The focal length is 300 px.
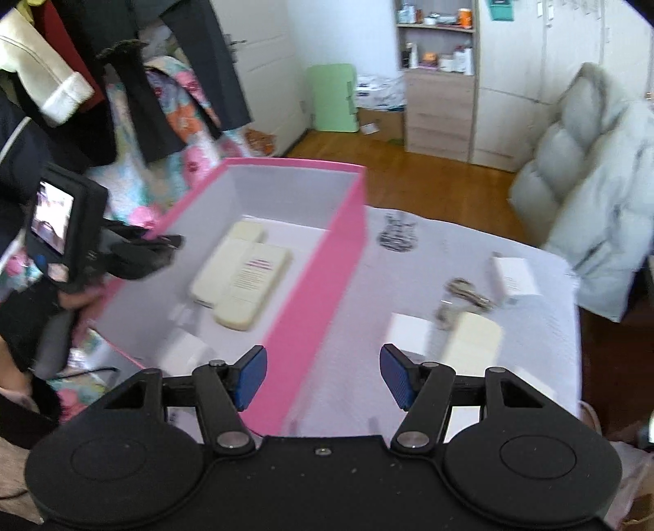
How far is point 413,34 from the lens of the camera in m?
1.38

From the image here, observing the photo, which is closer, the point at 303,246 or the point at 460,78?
the point at 303,246

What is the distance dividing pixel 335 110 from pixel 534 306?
2.35 metres

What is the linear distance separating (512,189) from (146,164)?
49.13 inches

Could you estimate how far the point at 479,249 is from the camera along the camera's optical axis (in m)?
0.36

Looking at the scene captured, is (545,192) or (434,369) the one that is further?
(545,192)

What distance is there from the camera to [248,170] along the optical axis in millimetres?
387

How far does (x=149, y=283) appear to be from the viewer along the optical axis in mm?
318

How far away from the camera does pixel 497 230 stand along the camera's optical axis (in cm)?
136.5

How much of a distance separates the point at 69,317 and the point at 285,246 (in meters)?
0.29

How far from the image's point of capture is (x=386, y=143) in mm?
2039

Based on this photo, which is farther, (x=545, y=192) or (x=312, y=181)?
(x=545, y=192)

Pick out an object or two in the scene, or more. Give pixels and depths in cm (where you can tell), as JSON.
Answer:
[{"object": "white charger block", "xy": [184, 351], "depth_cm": 29.9}, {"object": "white square block", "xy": [409, 329], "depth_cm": 28.7}, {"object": "padded coat", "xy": [593, 204]}, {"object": "remotes", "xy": [241, 278], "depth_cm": 36.8}, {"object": "white adapter", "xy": [513, 276], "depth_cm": 29.9}, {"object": "white cloth", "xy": [368, 286], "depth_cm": 35.2}]

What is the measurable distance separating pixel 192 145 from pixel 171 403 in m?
1.17

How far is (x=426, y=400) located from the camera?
0.07 m

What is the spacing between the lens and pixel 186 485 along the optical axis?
0.135 ft

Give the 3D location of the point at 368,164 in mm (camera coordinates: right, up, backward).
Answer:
(307, 789, -1889)

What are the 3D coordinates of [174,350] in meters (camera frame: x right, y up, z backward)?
(-0.163, -0.074, -0.305)
